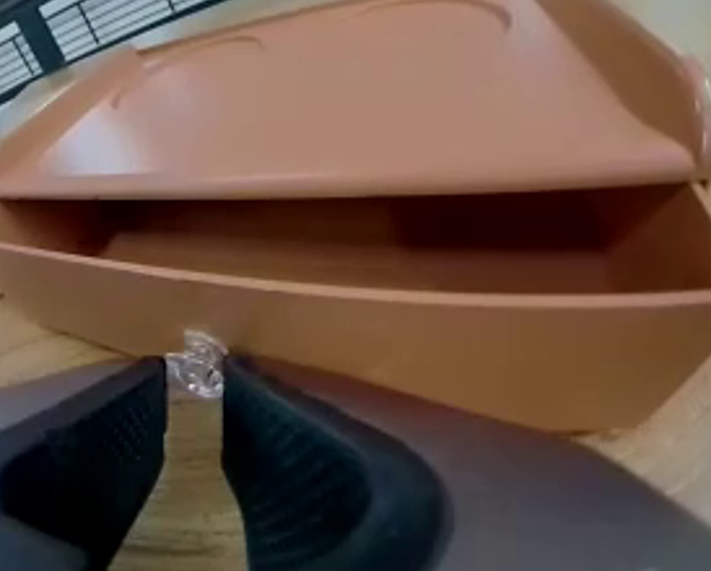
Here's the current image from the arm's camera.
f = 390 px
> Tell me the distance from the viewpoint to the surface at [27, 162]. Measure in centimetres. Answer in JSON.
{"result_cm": 12.1}
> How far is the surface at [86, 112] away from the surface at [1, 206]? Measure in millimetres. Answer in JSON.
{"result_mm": 63}
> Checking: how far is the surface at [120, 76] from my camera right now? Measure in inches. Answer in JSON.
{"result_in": 6.5}
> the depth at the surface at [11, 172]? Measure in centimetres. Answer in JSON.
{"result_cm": 11.6}
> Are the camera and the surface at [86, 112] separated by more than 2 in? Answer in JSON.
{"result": true}
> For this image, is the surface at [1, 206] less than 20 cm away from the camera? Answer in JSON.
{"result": true}
